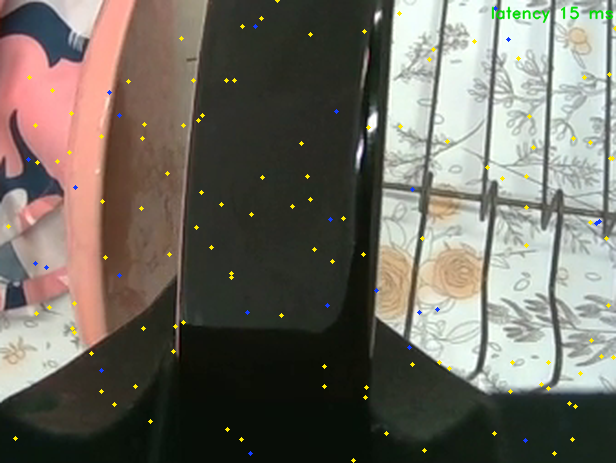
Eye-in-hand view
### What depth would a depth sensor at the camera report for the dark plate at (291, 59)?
Estimated at 86 millimeters.

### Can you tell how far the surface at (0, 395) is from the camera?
I'd say 354 millimeters.

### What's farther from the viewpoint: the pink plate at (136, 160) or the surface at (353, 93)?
The pink plate at (136, 160), it's more distant.

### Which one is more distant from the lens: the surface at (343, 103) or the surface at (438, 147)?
The surface at (438, 147) lies farther out.

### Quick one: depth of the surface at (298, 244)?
Estimated at 84 millimeters.

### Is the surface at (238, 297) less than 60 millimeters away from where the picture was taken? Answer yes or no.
No.

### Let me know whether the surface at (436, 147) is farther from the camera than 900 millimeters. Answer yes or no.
No.

